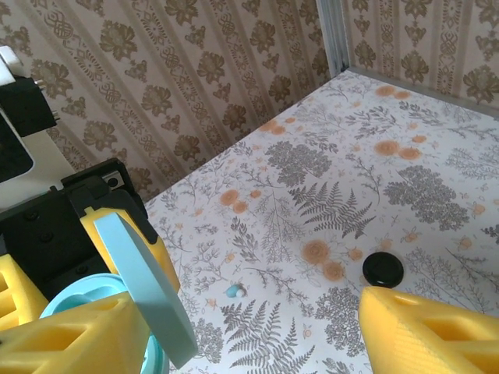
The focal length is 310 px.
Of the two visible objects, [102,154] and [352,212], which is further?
[102,154]

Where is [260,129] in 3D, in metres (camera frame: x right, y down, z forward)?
(0.020, -0.135, 0.723)

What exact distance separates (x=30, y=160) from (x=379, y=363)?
0.520 feet

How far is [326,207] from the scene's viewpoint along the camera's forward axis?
0.503 m

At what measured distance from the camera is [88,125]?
62.2cm

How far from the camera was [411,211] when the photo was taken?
444mm

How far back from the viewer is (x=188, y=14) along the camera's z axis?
23.81 inches

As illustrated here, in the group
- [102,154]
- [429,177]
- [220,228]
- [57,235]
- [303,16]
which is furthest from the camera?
[303,16]

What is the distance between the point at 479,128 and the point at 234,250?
1.497ft

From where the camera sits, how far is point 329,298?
403 millimetres

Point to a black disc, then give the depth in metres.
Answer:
[383, 269], 0.383 metres

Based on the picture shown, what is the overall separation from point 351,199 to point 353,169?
0.069 meters

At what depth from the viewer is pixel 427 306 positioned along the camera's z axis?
0.246 ft

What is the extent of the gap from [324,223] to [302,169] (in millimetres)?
135

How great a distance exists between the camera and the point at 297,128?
0.674m

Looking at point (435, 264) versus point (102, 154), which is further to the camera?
point (102, 154)

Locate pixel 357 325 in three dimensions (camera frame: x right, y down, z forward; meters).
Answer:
(0.129, 0.169, 0.368)

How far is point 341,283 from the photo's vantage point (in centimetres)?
41.0
